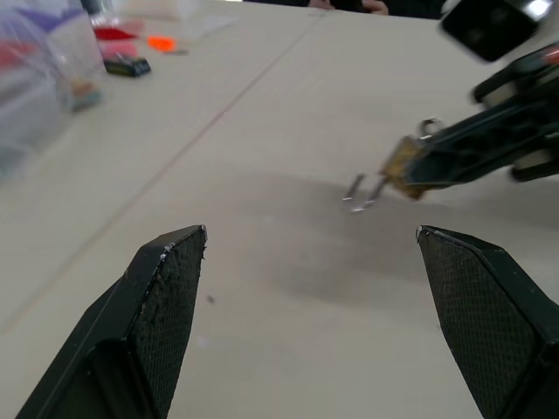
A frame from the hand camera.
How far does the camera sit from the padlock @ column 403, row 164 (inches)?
6 inches.

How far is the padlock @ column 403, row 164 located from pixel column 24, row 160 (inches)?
11 inches.

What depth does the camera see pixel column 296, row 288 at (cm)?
19 centimetres.

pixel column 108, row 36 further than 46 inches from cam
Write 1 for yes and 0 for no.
0

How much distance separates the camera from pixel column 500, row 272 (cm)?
7 centimetres.

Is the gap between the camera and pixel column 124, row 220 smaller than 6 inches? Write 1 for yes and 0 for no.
0

